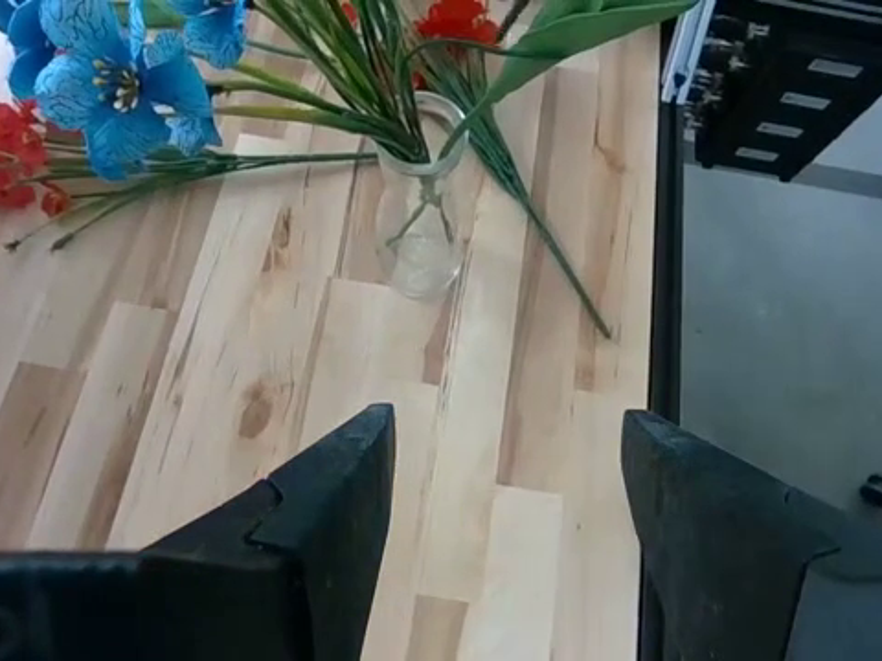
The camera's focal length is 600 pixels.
jaw tips to the vase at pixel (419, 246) forward along the gripper's axis: 31.3 centimeters
lateral gap from the fingertips to the vase: 4.1 centimeters to the left
